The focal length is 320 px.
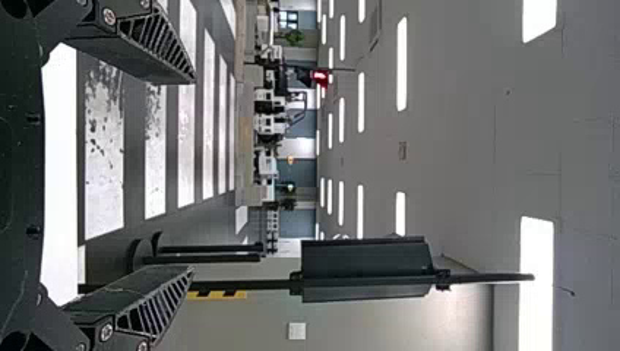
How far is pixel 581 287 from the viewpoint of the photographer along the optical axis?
5.454 ft

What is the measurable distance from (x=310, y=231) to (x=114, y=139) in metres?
8.725

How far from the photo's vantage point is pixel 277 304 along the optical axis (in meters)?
2.190

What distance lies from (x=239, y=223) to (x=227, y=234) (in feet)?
3.610

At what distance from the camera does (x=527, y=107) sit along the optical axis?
2.058 meters

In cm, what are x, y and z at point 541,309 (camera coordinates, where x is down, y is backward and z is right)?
(82.2, -189.7, 139.8)

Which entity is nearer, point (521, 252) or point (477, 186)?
point (521, 252)

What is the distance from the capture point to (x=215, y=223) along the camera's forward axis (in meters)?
4.423

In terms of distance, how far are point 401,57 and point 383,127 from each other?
1136 mm

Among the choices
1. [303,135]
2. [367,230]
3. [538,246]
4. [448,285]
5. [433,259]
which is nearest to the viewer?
[448,285]

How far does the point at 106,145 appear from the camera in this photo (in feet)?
5.867

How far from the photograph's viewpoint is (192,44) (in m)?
3.420

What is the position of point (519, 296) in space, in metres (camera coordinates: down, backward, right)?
(0.810, -2.072, 1.382)

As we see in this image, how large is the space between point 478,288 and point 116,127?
2.679 metres

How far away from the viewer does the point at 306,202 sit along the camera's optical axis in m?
10.305

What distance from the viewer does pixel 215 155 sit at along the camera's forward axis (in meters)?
4.460

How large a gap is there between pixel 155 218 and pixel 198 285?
3.836 ft

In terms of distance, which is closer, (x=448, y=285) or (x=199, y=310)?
(x=448, y=285)

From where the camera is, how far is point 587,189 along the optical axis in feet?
5.369

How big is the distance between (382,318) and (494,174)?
1.350 m

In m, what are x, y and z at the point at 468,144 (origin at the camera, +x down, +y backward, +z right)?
(-0.256, -2.712, 1.359)

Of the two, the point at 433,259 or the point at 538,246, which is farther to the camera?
the point at 433,259

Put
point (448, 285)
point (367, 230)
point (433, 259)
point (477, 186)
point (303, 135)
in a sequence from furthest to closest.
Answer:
point (303, 135) > point (367, 230) > point (433, 259) > point (477, 186) > point (448, 285)
